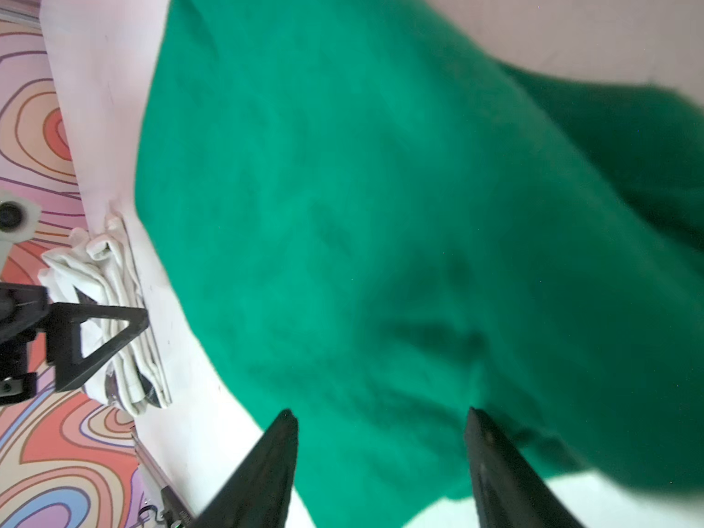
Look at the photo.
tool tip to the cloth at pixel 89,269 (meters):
0.426
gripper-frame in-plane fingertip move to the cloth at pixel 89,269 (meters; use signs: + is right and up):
(-0.331, -0.092)
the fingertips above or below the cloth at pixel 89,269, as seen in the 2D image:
below
